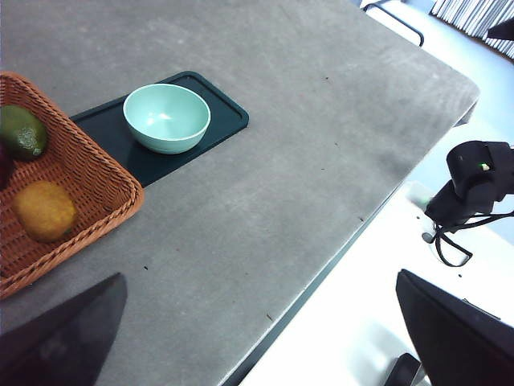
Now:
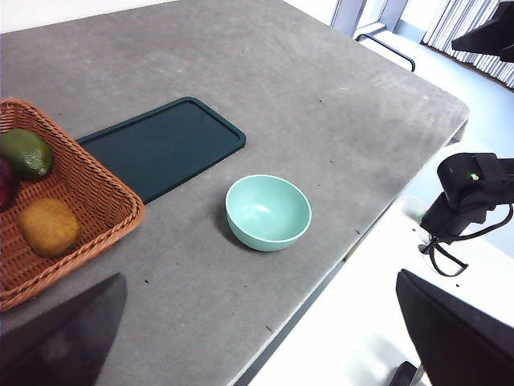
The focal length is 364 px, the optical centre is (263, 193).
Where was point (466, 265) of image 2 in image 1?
[471, 254]
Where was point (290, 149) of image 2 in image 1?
[294, 129]
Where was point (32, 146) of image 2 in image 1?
[25, 125]
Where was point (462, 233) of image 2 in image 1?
[467, 222]
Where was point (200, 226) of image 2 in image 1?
[201, 210]
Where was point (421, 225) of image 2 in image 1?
[425, 213]
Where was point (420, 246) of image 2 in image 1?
[424, 235]
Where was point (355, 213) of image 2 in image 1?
[359, 199]
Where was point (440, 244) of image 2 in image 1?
[445, 233]
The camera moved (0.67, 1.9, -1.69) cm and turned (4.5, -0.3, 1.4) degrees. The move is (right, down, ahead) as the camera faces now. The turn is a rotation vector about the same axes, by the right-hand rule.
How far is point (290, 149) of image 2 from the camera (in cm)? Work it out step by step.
Match in image 1: (294, 129)
Lens distortion: small
With the camera's turn undone = (294, 129) rotated by (-4.5, 0.3, -1.4) degrees = (294, 157)
Parallax in y = 157 - 149 = 8 px, too small to triangulate
Depth by eye ~ 68.0 cm
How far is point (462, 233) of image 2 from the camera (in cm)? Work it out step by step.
Match in image 1: (467, 222)
Lens distortion: small
With the camera's turn undone = (467, 222) rotated by (-4.5, 0.3, -1.4) degrees = (472, 246)
Parallax in y = 246 - 233 = 13 px
Pixels from centre = 246 - 193 = 53 px
Depth = (focal length * move down - pixels from centre * move ahead) / parallax = (364 * 1.9 - 53 * (-1.69)) / 13 = (691.6 - (-89.57)) / 13 = 781.17 / 13 = 60.1 cm
